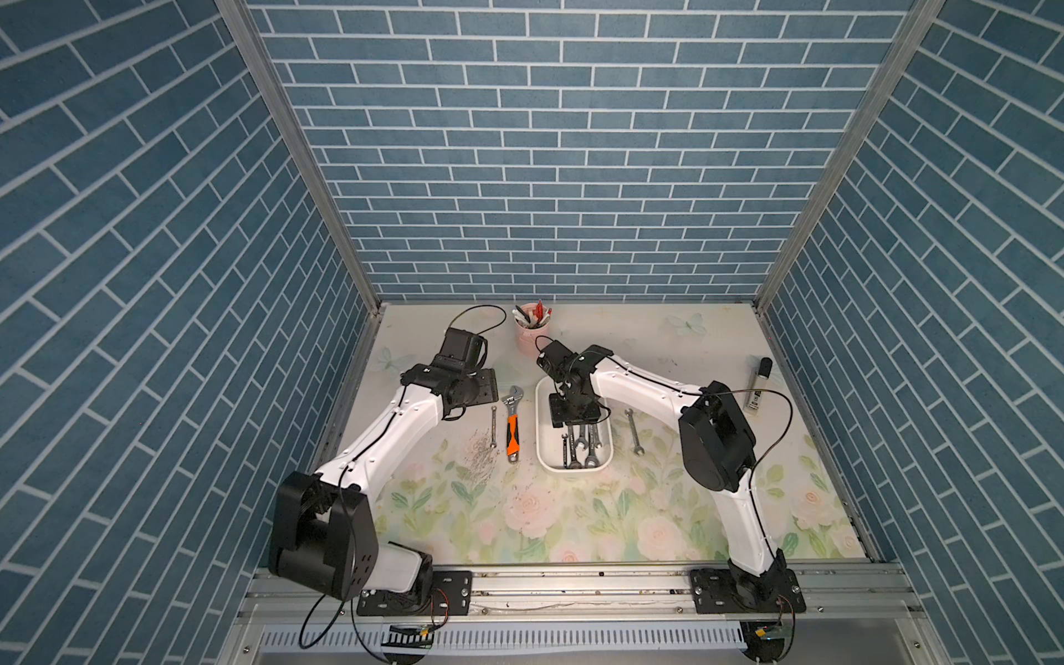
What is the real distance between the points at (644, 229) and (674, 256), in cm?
13.4
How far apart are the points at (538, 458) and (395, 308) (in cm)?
67.7
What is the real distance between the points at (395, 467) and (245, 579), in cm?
51.8
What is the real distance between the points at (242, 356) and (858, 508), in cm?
128.9
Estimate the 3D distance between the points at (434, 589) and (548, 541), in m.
0.226
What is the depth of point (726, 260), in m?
1.155
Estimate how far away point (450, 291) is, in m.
1.246
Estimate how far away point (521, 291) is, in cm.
124.2
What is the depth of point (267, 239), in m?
0.806
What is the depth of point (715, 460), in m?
0.540
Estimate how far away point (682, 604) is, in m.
0.744
